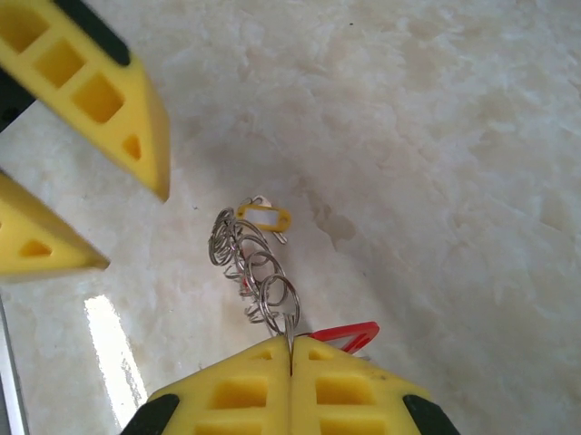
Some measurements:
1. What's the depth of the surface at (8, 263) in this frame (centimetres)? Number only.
8.6
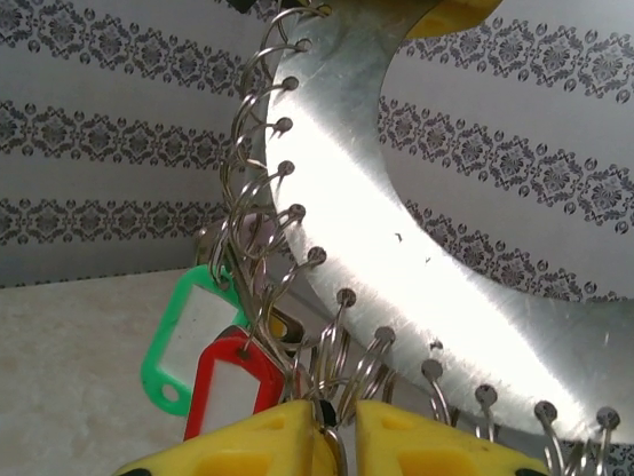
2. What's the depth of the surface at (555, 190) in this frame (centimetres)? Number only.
55.0
